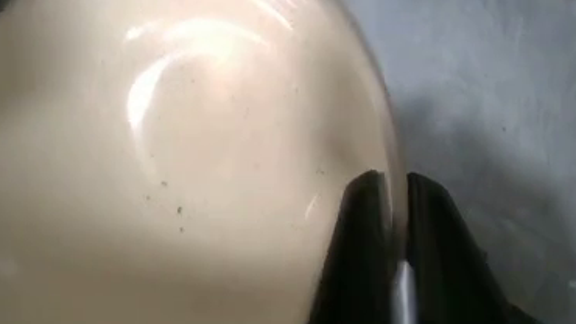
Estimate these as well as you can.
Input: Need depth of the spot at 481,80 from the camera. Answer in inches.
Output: About 24.3 in from the camera.
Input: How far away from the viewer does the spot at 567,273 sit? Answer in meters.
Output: Depth: 0.563 m.
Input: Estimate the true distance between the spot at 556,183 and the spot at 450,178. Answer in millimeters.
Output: Close to 129 mm.
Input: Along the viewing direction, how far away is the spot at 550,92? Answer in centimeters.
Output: Approximately 57.7 cm.
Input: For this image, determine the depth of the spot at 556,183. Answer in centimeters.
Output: 57.1 cm from the camera.
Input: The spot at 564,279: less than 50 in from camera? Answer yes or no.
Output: Yes
